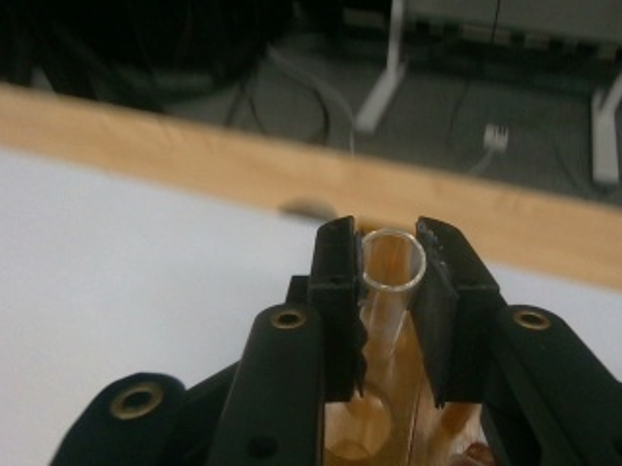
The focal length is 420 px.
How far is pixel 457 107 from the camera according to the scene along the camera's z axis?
1456 millimetres

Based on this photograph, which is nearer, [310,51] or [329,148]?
[329,148]

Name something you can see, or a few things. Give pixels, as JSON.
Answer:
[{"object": "glass tube", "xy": [389, 263]}]

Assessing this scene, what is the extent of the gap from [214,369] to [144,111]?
4.868 feet

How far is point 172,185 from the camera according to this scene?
0.348m

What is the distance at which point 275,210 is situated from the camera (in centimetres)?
32.4

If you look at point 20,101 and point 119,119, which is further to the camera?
point 20,101

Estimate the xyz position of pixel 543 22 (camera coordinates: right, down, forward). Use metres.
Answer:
(0.738, -0.670, 1.278)

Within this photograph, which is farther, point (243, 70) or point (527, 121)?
point (243, 70)

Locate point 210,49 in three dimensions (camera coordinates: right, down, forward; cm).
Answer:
(-33.4, -62.0, 144.9)

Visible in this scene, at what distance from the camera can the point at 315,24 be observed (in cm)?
174.3

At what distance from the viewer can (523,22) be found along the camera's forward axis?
1.299 meters

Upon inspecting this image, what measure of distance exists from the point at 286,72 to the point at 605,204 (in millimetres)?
1210

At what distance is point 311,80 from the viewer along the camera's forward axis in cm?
162.6

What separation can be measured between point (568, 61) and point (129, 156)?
6.076 feet

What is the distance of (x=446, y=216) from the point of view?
0.310 m

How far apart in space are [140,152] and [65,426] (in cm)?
23.8

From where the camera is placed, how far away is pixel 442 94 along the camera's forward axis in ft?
4.966
